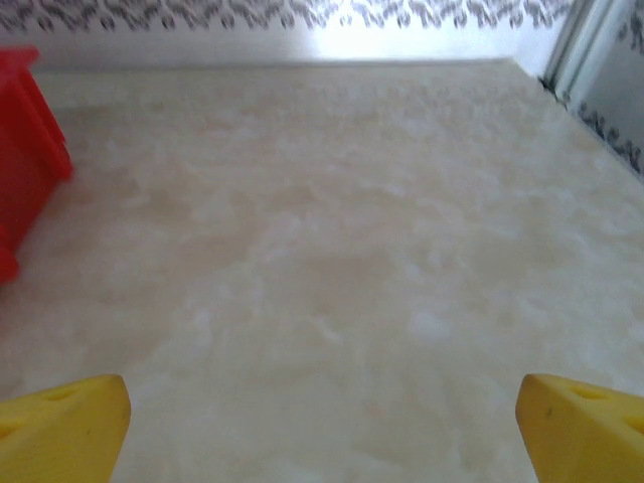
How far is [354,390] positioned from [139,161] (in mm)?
232

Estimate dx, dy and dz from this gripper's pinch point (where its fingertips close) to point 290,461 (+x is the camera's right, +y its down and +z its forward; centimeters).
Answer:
(-1.3, 5.0, 6.2)

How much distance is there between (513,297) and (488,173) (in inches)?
4.49

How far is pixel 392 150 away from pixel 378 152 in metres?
0.012

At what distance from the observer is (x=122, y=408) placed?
0.091 meters

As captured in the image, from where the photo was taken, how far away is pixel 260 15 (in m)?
0.393

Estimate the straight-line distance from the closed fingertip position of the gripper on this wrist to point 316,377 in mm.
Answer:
90

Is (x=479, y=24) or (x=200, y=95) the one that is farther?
(x=479, y=24)

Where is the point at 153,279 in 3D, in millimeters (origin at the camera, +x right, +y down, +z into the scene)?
(-94, 19, 219)

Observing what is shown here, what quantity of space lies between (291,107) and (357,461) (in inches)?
11.56

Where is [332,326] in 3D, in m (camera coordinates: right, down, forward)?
(0.005, 0.041, 0.199)

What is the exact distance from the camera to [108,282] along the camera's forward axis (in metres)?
0.217

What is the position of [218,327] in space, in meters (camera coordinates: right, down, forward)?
(-0.052, 0.041, 0.198)

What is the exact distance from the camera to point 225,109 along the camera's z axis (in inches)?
13.86

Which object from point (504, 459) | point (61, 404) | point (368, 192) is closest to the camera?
point (61, 404)

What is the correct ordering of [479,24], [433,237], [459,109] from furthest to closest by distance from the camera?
1. [479,24]
2. [459,109]
3. [433,237]

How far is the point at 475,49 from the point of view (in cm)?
42.9

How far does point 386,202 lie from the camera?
26.6 centimetres

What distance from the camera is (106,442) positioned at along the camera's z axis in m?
0.085

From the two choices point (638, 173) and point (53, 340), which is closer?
point (53, 340)

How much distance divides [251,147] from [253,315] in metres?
0.157

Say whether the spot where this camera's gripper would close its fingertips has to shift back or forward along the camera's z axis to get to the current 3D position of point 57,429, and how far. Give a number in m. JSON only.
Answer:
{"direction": "back", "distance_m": 0.024}

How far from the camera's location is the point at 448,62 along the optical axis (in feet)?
1.416

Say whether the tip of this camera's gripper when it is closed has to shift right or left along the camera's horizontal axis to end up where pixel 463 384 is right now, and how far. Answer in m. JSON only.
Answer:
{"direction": "right", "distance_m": 0.063}

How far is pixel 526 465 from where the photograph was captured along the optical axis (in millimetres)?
155

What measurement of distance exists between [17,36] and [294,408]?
0.461 meters

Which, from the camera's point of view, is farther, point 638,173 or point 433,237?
point 638,173
